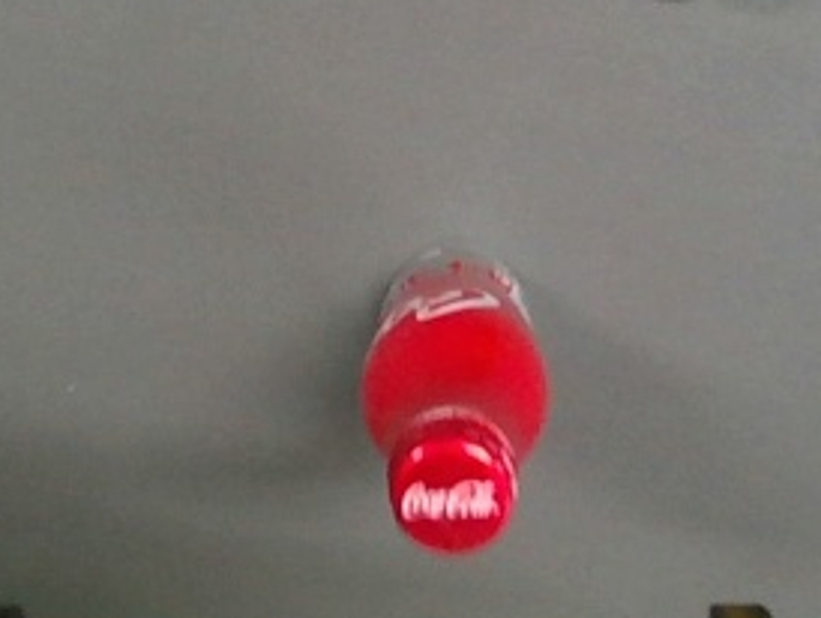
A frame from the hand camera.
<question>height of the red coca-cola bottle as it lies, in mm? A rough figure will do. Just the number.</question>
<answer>190</answer>
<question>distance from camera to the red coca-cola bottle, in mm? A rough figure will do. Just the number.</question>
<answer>284</answer>
